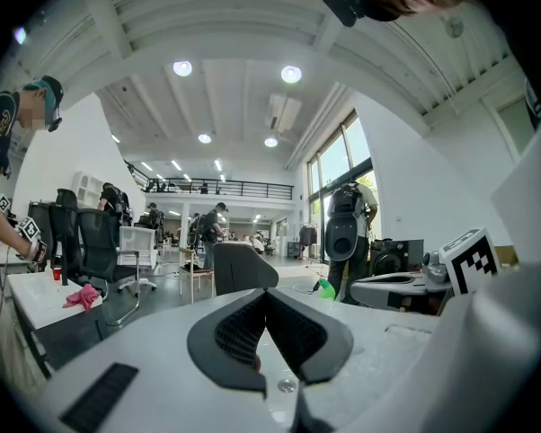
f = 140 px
Q1. Which of the surface at (377, 163) and the green bottle at (325, 287) is the camera farther from? Answer in a sentence.
A1. Comparing how far the surface at (377, 163) and the green bottle at (325, 287) are from the camera, the farther is the surface at (377, 163).

Q2. How far away does the surface at (294, 245) sit from the point where this was shot? Answer in a sentence.
A2. Seen from the camera, the surface at (294, 245) lies at a depth of 583 cm.

Q3. the depth at the surface at (164, 166)? Answer in a sentence.
A3. The distance from the camera to the surface at (164, 166) is 587 cm.

